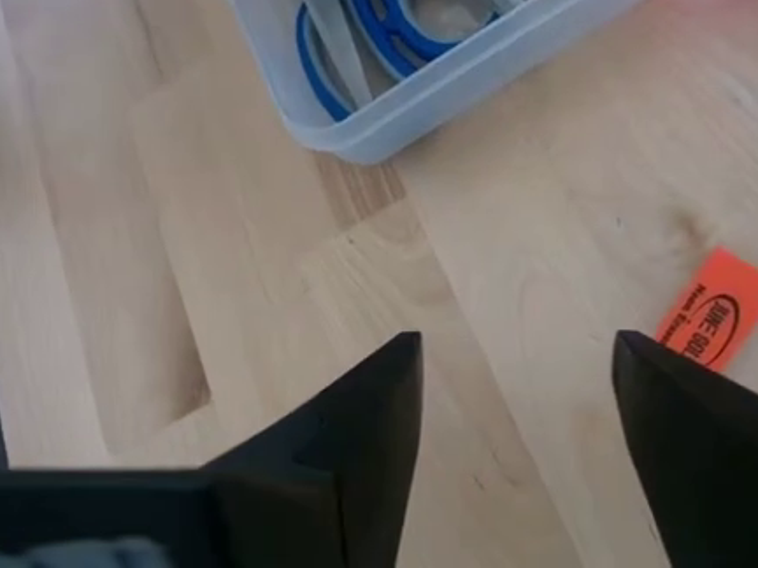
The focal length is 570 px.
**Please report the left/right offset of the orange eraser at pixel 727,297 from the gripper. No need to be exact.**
Roughly 0.06 meters to the right.

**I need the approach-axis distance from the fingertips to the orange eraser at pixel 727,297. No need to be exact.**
Something like 0.05 meters.

